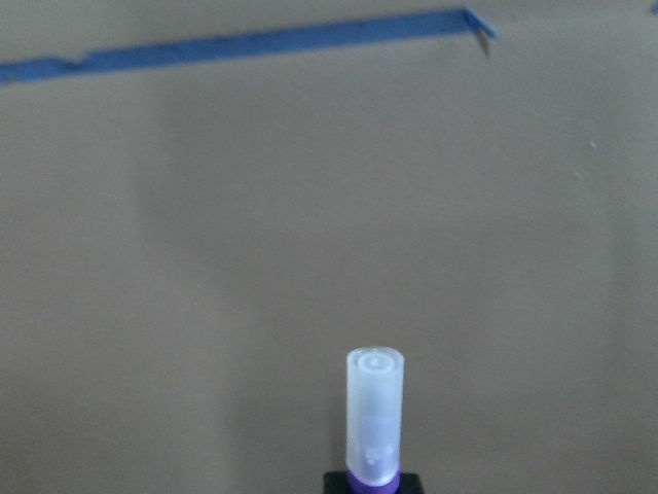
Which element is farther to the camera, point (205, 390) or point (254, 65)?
point (205, 390)

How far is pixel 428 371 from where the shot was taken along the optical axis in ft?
0.700

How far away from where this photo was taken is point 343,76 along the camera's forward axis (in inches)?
7.75

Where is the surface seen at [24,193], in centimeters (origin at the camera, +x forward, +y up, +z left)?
(22.3, 2.4, 14.4)

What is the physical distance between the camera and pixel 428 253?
205mm

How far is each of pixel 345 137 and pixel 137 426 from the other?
17.5 centimetres

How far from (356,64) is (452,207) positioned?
71mm

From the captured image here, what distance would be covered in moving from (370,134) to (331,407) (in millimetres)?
125

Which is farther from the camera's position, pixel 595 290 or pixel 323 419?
pixel 323 419

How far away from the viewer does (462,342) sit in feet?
0.687

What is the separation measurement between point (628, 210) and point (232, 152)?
0.166 metres

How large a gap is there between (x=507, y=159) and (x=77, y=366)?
224mm

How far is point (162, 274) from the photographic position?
22.2 cm

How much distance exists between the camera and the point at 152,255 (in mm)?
221

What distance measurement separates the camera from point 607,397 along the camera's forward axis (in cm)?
20.5

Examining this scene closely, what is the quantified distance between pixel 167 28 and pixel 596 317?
21.9cm

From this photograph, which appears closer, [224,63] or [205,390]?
[224,63]

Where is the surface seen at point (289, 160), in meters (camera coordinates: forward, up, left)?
(0.206, 0.037, 0.018)

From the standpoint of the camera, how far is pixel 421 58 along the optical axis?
192mm

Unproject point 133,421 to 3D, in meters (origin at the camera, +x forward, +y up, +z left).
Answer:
(0.238, -0.088, 0.099)

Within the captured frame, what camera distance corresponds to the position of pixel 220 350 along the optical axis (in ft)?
0.738
